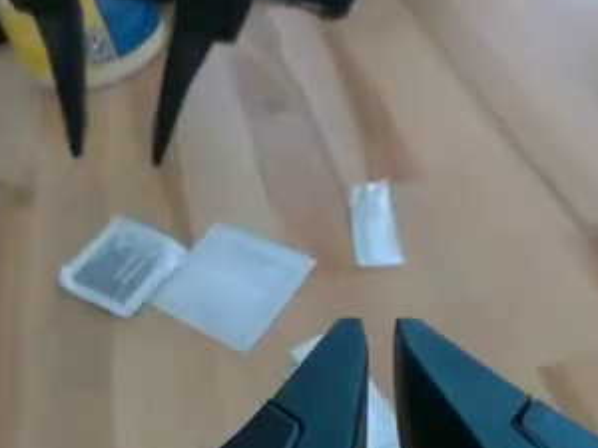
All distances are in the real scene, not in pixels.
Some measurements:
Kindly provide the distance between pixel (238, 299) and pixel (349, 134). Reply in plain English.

5 inches

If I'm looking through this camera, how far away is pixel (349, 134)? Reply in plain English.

It's about 15 inches away.

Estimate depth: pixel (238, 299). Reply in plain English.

It's roughly 12 inches from the lens.

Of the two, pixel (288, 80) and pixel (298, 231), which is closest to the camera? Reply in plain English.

It's pixel (298, 231).

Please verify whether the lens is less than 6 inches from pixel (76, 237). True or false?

false

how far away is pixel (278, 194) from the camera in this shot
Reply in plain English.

I'd estimate 14 inches.

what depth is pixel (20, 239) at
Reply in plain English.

It's roughly 15 inches from the lens.

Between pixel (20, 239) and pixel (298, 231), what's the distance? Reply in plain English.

About 6 inches.

